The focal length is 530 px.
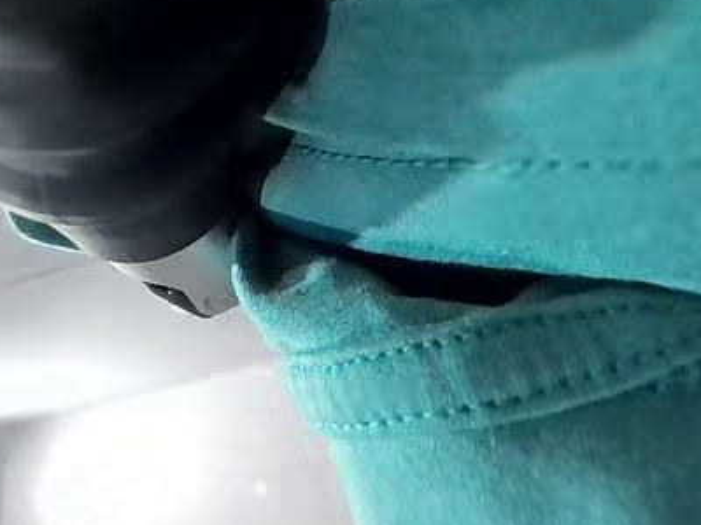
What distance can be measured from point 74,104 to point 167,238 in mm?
24

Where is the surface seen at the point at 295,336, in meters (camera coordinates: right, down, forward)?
(-0.008, 0.010, 0.073)

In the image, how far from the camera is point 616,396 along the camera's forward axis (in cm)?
6.7

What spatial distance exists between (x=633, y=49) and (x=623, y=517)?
0.056 m

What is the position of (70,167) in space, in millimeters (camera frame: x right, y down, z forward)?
(-36, -12, 65)

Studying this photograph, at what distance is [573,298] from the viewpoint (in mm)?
67

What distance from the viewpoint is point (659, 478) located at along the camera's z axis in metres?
0.069

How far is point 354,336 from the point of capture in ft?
0.230

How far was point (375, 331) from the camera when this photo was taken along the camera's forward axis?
6.9cm

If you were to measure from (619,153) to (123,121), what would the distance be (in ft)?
0.195

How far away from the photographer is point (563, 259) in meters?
0.065

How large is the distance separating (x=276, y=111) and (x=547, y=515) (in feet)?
0.207

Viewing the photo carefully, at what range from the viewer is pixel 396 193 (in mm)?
67

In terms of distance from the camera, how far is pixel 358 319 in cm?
6.9

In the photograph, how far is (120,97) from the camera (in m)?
0.058

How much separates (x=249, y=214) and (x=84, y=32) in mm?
31

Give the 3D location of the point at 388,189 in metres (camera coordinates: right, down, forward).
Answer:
(0.005, -0.009, 0.067)
